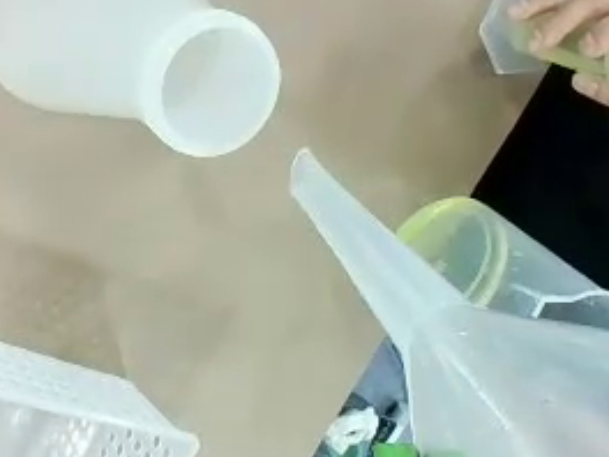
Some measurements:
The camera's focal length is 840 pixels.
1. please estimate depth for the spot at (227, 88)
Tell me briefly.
The z-distance from the camera to the spot at (227, 88) is 10.8 in.
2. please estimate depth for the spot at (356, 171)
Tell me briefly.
The z-distance from the camera to the spot at (356, 171) is 21.2 in.
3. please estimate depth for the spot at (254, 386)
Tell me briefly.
The z-distance from the camera to the spot at (254, 386) is 22.3 in.
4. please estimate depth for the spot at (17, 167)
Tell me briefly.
The z-distance from the camera to the spot at (17, 167) is 16.4 in.
